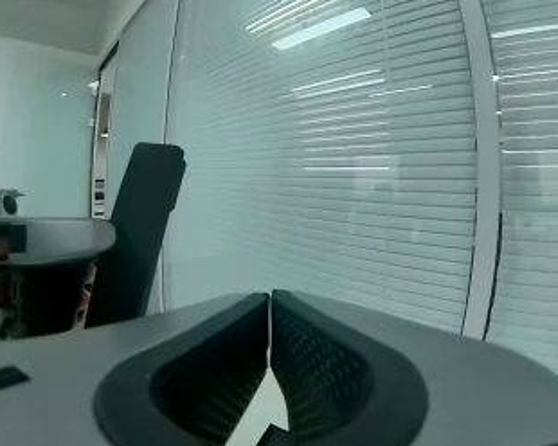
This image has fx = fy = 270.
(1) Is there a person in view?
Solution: No, nobody is visible
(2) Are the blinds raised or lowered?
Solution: The blinds are lowered.
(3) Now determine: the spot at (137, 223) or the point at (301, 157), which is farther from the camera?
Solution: the point at (301, 157)
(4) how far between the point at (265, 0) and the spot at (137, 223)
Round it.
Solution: approximately 76 cm
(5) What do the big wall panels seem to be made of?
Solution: Glass, with blinds
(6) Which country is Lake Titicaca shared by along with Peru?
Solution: Bolivia
